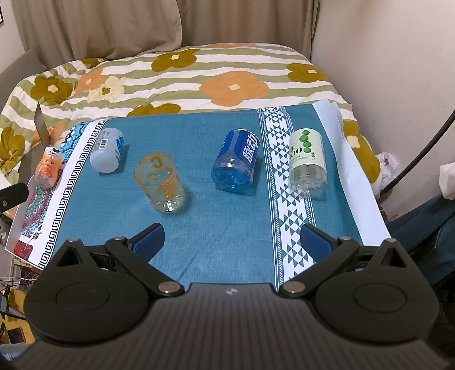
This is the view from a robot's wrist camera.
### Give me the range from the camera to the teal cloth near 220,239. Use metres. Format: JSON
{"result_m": 0.301}

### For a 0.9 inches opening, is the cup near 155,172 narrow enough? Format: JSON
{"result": false}

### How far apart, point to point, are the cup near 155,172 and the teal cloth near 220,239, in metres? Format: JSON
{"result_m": 0.133}

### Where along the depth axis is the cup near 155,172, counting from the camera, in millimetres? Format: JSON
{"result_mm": 283}

